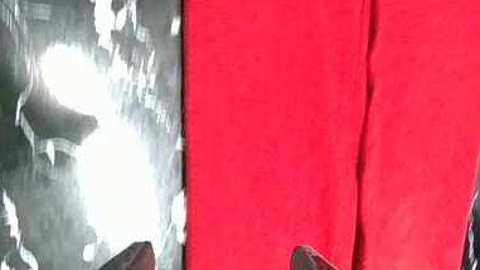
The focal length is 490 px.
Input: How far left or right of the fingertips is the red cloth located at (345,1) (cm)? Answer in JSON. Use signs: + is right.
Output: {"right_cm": 6.9}
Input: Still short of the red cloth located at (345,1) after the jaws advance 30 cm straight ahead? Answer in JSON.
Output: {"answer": false}
